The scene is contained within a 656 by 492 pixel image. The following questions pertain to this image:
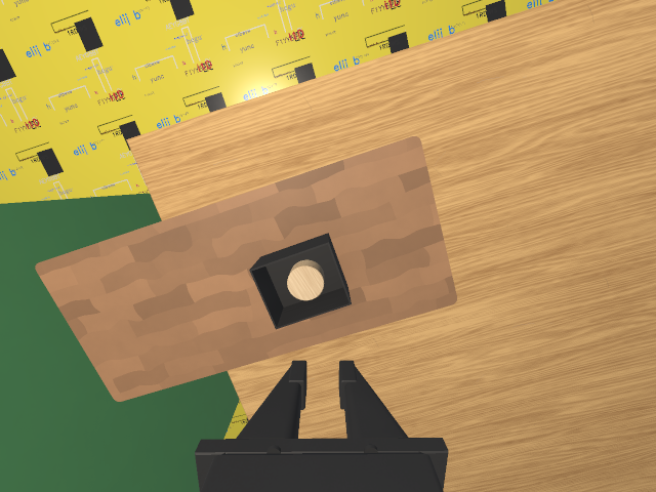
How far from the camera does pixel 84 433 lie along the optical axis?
0.520 meters

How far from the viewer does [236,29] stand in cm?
86.7

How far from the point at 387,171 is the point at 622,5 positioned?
304 mm

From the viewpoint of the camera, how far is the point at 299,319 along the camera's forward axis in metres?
0.327

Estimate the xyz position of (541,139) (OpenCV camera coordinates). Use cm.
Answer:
(25.9, -12.9, 33.3)

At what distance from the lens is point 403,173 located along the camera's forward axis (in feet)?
1.119

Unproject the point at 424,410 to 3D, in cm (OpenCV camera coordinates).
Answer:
(15.0, 25.4, 42.4)

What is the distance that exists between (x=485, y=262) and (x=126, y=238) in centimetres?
47.6

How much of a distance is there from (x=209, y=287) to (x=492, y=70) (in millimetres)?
440

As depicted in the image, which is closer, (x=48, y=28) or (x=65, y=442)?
(x=65, y=442)

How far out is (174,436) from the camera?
2.385 feet

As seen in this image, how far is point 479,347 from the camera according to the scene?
39.9cm

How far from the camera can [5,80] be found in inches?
35.39

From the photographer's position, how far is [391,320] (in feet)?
1.272

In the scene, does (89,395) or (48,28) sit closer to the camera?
(89,395)

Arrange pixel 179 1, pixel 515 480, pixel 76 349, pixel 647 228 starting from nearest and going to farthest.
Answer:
pixel 647 228
pixel 515 480
pixel 76 349
pixel 179 1

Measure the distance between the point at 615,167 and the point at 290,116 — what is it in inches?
15.96
